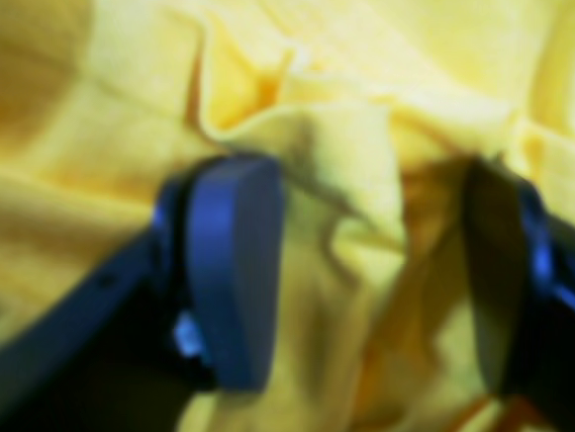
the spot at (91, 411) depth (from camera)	7.5 centimeters
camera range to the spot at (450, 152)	9.8 centimeters
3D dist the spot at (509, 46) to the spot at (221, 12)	5.6 centimeters
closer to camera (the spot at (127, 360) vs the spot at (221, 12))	The spot at (127, 360)
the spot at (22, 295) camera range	11.9 centimeters
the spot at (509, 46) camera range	10.0 centimeters
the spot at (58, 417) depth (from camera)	6.9 centimeters
